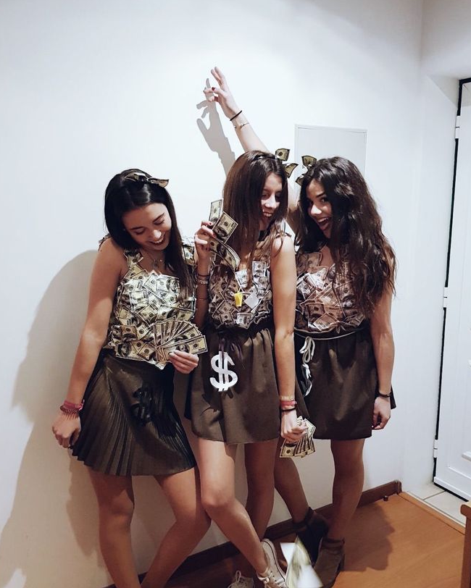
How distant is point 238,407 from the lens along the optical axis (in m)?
1.84

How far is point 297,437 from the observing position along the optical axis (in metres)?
1.86

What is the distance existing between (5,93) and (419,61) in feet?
6.23

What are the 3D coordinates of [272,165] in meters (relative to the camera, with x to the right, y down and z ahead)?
(0.12, -0.43, 1.77)

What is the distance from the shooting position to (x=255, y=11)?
2056 millimetres

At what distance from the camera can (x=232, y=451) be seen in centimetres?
189

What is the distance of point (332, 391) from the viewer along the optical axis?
2.01m

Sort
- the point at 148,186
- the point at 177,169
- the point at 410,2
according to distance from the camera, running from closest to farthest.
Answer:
the point at 148,186, the point at 177,169, the point at 410,2

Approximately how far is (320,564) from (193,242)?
4.62ft

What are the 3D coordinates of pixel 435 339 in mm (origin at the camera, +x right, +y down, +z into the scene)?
(1058, 244, 2793)

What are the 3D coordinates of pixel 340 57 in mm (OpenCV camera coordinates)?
(459, -1030, 2309)

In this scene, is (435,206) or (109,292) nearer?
(109,292)

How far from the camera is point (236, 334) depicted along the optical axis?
1.86m

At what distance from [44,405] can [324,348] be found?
103 cm

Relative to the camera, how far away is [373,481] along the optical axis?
2745 millimetres

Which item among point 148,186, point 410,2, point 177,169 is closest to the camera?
point 148,186

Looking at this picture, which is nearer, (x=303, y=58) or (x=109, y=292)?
(x=109, y=292)

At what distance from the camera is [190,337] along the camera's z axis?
1.80m

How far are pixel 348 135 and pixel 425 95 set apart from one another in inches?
20.4

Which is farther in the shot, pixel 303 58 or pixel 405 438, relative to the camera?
pixel 405 438

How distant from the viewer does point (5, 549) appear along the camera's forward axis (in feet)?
6.13

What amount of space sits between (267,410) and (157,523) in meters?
0.72

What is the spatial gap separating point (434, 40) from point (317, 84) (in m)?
0.69
